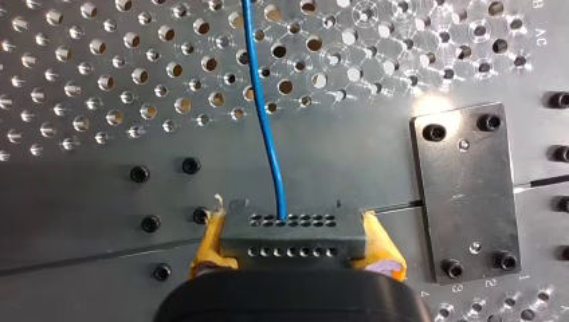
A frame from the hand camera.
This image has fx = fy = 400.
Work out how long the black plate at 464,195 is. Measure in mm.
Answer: 99
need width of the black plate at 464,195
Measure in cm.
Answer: 4.9
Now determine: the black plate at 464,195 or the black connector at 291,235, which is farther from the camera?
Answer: black plate
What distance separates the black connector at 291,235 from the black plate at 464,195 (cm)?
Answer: 15.6
